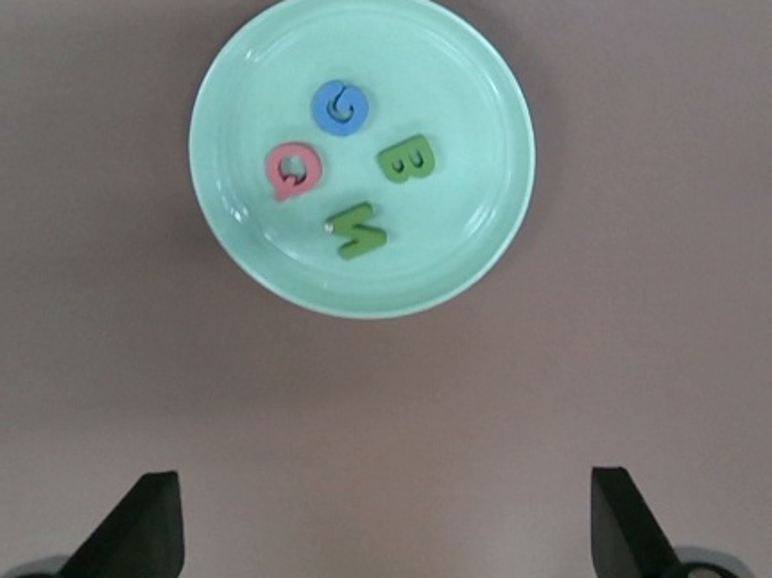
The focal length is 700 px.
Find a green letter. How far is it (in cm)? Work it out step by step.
Position in the image: (366, 238)
Edge pixels: (345, 211), (366, 250)
Size in pixels = sqrt((366 - 345)^2 + (250 - 211)^2) = 44 px
Physical size ≈ 2.8 cm
Distance = focal length * physical size / size in pixels = 700 * 2.8 / 44 = 44.5 cm
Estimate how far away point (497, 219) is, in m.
0.42
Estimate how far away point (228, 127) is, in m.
0.41
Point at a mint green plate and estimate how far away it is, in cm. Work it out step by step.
Position in the image: (434, 81)
Edge pixels: (190, 152), (534, 152)
Size in pixels = 534 - 190 = 344 px
Physical size ≈ 19.7 cm
Distance = focal length * physical size / size in pixels = 700 * 19.7 / 344 = 40.1 cm
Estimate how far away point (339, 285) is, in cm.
44.2
